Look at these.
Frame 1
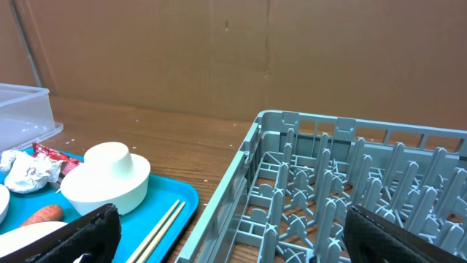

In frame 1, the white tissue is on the left.
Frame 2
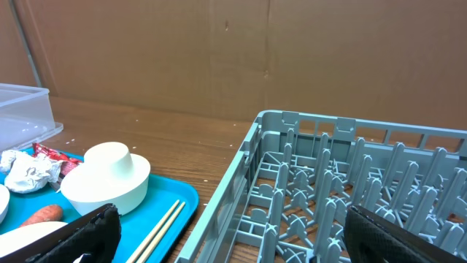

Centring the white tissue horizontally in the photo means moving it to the right.
